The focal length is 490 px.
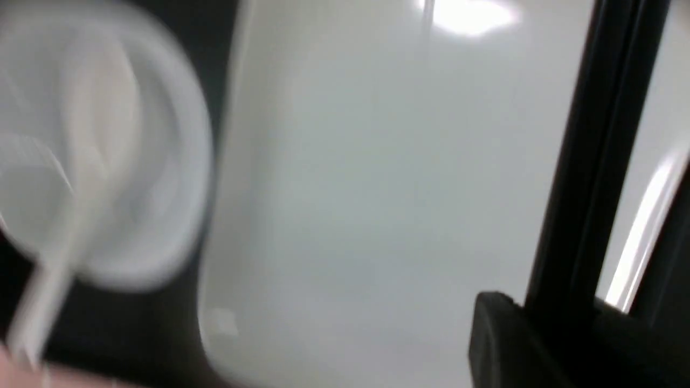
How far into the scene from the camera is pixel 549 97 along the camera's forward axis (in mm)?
257

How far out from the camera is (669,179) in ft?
0.86

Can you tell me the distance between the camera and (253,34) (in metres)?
0.26

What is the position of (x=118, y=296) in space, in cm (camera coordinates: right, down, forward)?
(-14.8, 5.9, 30.8)

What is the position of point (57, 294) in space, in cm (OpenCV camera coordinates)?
(-18.8, 5.8, 31.1)

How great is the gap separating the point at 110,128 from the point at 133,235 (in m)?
0.06

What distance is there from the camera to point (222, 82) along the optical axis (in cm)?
26.9

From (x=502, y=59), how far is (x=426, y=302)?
144 mm

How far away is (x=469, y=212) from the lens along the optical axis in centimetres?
27.9

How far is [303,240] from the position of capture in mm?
291

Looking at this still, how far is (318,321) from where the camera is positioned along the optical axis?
0.991 ft

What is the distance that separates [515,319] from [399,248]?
0.641ft

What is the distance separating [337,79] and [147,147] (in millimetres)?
116

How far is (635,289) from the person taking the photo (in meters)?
0.28

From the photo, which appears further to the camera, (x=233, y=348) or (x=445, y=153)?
(x=233, y=348)

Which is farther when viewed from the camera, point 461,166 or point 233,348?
point 233,348

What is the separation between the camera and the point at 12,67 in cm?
26.0

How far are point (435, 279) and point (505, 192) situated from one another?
6.5cm

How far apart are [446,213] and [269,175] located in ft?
0.34

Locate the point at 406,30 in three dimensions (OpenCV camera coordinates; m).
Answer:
(0.026, -0.088, 0.251)

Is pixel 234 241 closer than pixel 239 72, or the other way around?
pixel 239 72
